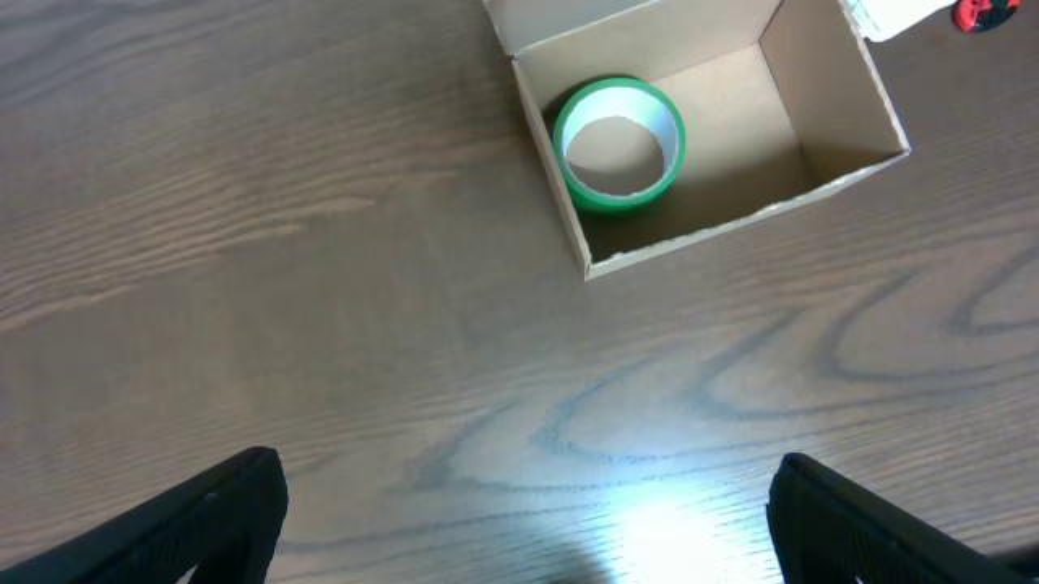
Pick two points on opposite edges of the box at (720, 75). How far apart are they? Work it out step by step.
Actual size ≈ 19.7 cm
Opposite edges: (537, 140), (854, 29)
Apparent size = √((854 - 537)² + (140 - 29)²) = 336 px
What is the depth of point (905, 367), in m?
0.372
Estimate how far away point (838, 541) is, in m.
0.076
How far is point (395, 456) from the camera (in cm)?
40.4
